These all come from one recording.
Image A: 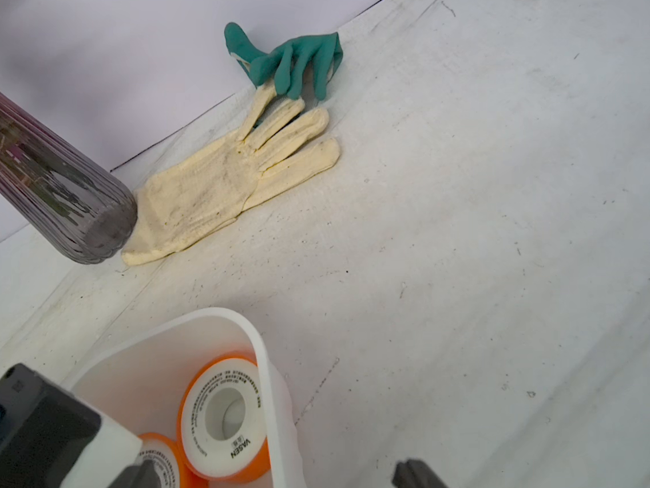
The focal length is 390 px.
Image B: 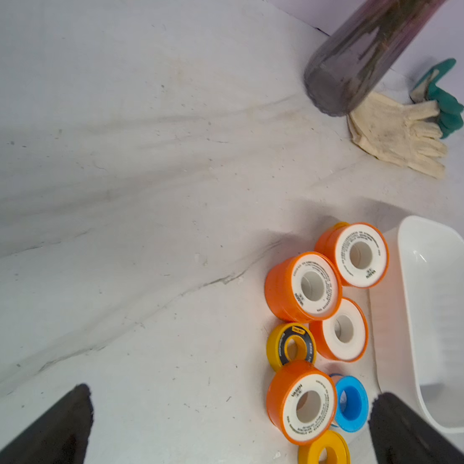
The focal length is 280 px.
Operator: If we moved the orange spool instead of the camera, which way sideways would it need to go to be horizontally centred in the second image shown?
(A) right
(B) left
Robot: B
